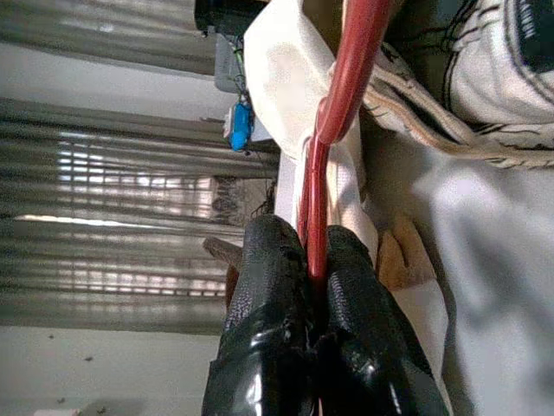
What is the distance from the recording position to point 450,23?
0.392 feet

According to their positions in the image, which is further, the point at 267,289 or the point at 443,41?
the point at 443,41

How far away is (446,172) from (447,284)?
5.5cm

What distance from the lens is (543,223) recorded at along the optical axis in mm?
123

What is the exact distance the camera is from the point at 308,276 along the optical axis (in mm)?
70

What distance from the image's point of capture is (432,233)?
0.179 metres

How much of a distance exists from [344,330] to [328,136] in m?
0.036

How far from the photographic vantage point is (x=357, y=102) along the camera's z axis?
0.063 metres

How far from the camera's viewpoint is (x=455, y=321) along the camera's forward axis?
0.512 ft

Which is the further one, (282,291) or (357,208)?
(357,208)

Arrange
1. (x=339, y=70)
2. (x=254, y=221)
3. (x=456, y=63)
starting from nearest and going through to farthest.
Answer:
(x=339, y=70) < (x=254, y=221) < (x=456, y=63)

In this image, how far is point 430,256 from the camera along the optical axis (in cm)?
17.7

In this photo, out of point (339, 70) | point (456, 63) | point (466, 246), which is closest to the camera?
point (339, 70)

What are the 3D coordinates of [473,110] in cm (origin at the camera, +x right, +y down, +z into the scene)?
(6.5, -3.1, 11.4)

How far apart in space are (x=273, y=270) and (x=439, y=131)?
89 mm

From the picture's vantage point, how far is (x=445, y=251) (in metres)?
0.167

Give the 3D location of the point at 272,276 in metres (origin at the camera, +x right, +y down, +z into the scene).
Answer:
(-0.001, 0.014, 0.065)

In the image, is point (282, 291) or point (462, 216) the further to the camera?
point (462, 216)

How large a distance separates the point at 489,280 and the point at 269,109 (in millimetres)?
169

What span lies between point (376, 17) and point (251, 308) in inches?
2.01

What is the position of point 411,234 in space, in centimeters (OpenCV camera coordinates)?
(7.3, 1.7, 18.7)

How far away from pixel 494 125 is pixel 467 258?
0.211ft

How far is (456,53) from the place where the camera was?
0.372 ft
